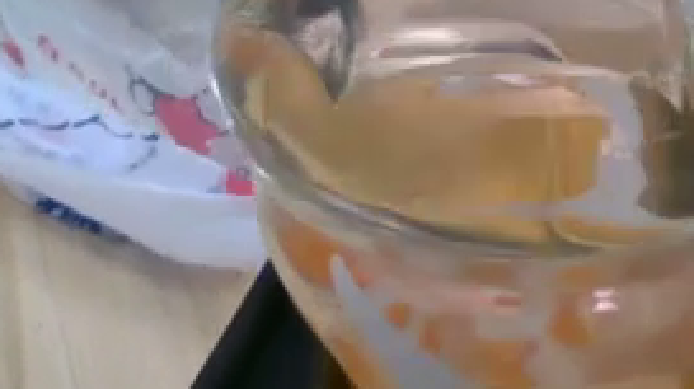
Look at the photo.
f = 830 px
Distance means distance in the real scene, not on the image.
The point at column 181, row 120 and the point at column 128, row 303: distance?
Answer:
6.1 in.
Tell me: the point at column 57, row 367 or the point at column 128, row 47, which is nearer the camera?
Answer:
The point at column 57, row 367.
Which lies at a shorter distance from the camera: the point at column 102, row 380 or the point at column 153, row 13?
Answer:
The point at column 102, row 380.
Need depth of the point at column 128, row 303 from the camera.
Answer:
14.2 in.
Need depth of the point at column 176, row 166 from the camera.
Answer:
13.6 in.
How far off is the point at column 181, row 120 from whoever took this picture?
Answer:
19.3 in.
